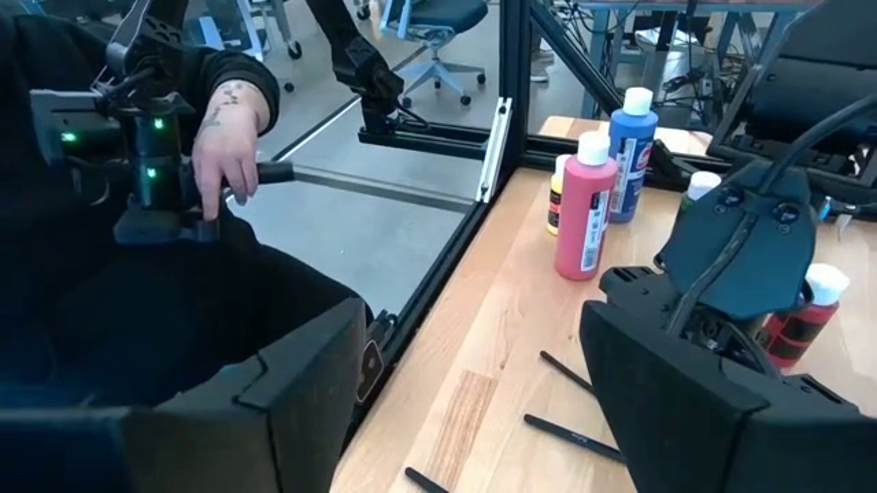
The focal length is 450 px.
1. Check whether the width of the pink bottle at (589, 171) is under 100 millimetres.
yes
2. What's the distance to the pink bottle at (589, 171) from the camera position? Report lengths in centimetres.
41.2 centimetres
